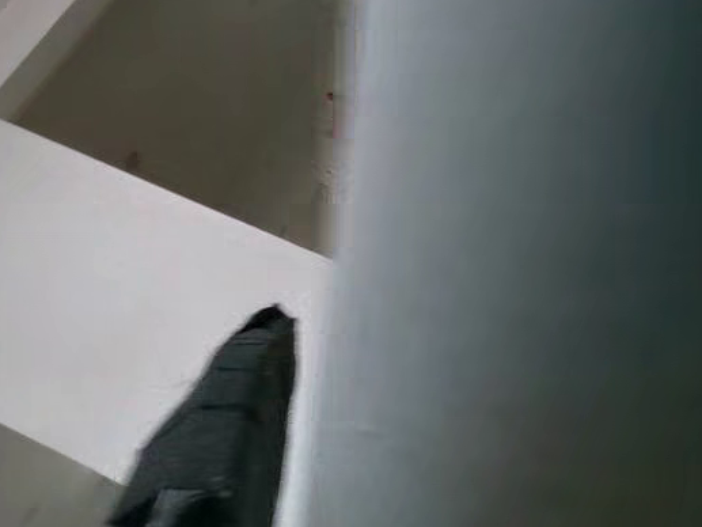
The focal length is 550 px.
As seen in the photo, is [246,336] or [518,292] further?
[246,336]

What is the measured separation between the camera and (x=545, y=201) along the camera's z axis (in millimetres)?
64

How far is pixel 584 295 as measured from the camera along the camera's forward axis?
0.203 ft

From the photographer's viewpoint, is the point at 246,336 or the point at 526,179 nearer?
the point at 526,179

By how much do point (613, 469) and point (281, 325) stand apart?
0.057 meters

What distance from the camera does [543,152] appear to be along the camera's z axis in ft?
0.194

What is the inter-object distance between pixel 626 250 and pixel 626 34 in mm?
21

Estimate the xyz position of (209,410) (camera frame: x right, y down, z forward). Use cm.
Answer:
(-1.8, 1.9, 7.1)

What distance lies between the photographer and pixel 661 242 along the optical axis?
0.172 ft

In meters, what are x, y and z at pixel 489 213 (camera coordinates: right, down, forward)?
(0.016, -0.006, 0.065)

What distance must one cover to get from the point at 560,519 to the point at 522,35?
0.178ft

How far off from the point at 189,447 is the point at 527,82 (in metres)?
0.058

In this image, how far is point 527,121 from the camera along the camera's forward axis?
6.1 cm

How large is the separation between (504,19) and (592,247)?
0.028 metres

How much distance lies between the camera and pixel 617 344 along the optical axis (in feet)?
0.185

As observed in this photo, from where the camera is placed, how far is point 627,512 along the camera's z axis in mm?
59

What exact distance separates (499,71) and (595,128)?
15 mm

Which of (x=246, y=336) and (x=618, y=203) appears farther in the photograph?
(x=246, y=336)

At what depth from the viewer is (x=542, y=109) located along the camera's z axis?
0.059 metres

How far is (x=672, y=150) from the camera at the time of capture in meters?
0.051

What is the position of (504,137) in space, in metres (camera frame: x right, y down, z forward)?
(0.019, -0.015, 0.067)
